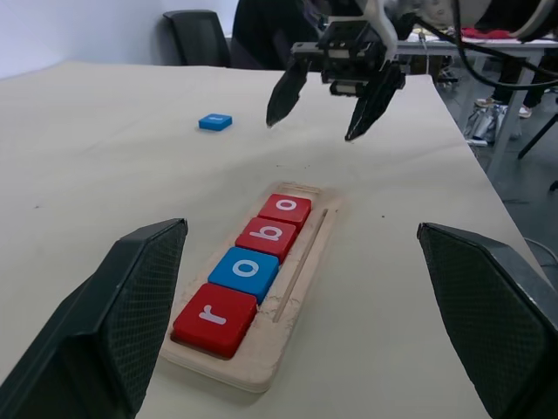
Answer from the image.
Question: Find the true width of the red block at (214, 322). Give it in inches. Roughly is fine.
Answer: I'd say 1 inch.

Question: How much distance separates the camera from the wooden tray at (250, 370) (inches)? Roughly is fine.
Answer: Around 5 inches.

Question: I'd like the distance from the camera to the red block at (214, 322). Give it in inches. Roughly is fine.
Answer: It's about 6 inches away.

